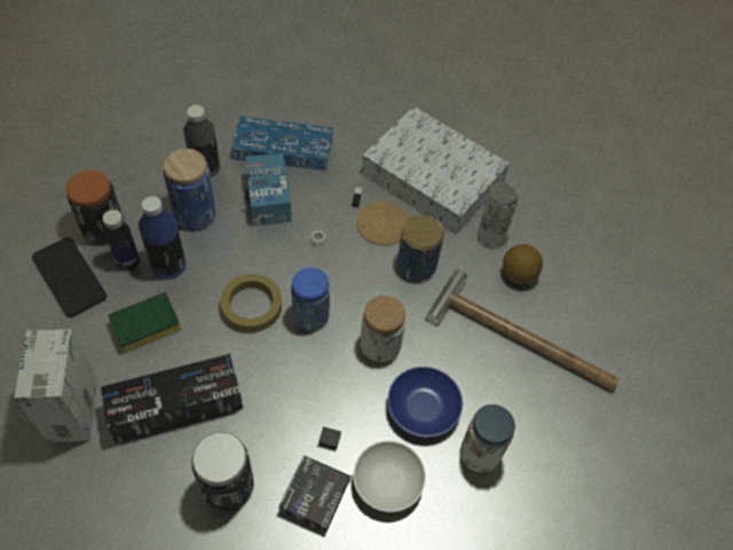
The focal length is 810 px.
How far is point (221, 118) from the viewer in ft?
5.458

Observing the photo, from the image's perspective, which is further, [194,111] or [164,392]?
[194,111]

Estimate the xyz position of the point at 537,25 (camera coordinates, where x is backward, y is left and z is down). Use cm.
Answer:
(-186.4, -39.2, -57.0)

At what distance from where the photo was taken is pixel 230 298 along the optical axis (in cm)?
142.6

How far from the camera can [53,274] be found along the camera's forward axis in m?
1.437

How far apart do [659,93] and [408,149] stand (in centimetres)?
60.9

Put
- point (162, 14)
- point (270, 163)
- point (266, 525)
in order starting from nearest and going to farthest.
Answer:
point (266, 525)
point (270, 163)
point (162, 14)

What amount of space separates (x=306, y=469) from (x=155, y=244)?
0.448m

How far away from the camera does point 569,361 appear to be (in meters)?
1.380

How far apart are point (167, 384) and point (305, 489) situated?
0.270 meters

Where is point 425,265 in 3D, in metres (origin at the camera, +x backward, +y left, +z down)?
(-1.429, -0.103, -0.017)

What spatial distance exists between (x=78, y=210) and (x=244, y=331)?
352 millimetres

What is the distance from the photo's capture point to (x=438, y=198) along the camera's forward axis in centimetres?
150.5

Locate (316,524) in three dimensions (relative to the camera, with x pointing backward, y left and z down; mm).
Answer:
(-1212, 74, 370)

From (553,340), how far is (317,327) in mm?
413

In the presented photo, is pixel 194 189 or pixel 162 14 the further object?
pixel 162 14

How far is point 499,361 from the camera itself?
139.9cm

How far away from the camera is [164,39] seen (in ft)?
5.834

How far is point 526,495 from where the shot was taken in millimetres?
1276

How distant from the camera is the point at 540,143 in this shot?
1.671 metres

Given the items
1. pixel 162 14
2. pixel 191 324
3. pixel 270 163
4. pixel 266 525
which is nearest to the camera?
pixel 266 525

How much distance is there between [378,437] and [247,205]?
514 mm
